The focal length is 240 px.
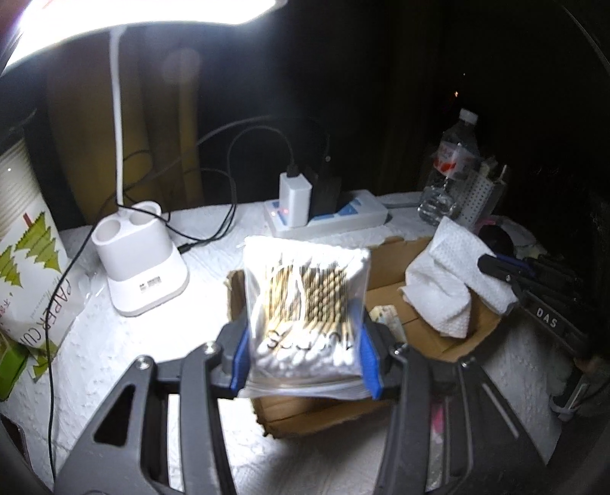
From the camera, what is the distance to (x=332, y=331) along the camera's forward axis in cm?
9.2

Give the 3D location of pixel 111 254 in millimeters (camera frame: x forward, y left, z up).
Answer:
(186, 205, -10)

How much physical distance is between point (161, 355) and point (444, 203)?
467mm

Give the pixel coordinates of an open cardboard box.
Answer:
(397, 253)

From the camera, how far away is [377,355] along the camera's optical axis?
76mm

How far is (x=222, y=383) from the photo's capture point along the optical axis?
0.065 metres

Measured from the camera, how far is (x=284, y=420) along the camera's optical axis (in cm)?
15.1

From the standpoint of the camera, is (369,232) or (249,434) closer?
(249,434)

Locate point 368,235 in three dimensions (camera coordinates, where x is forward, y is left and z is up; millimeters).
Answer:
(354, -101, 16)

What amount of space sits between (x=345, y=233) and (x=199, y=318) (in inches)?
9.22

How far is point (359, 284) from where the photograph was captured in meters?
0.097

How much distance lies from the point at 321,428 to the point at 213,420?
87 mm

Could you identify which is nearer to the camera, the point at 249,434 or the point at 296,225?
the point at 249,434

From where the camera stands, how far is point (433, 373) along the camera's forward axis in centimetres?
6.7

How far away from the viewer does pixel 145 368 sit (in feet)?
0.199

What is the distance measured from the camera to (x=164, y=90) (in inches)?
8.39

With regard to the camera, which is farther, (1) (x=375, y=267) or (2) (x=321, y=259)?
(1) (x=375, y=267)

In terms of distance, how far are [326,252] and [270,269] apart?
0.081 ft
